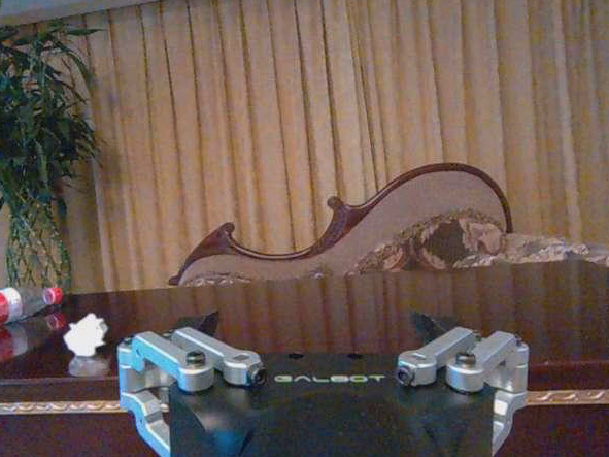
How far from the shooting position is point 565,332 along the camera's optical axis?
433mm

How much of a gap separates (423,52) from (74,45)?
7.439 ft

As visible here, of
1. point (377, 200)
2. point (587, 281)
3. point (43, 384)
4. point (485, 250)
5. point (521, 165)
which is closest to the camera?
point (43, 384)

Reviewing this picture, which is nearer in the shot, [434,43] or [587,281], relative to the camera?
[587,281]

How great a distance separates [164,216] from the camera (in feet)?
8.80

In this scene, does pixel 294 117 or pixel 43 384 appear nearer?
pixel 43 384

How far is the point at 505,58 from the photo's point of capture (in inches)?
92.30

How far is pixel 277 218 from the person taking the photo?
2.56 m

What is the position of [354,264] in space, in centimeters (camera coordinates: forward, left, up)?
(176.7, -22.0, -15.7)

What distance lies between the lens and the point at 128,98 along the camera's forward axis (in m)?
2.63

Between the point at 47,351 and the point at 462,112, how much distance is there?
2.42 meters

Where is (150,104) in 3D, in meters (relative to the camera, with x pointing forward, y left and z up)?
(2.613, 1.009, 0.814)

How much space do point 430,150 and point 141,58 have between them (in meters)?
1.94

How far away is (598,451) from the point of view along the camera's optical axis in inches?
14.55

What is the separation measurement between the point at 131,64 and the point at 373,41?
5.152 feet

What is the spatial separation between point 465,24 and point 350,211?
137.8cm

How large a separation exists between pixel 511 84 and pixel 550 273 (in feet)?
6.78

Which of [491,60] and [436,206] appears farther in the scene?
[491,60]

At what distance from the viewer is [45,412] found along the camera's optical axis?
1.437 ft

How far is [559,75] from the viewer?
2.30 meters

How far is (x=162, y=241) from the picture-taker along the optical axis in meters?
2.70

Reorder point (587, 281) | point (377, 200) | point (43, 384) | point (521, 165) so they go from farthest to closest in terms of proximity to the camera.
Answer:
1. point (521, 165)
2. point (377, 200)
3. point (587, 281)
4. point (43, 384)

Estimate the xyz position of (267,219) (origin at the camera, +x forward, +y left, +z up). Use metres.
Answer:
(2.572, 0.236, 0.059)
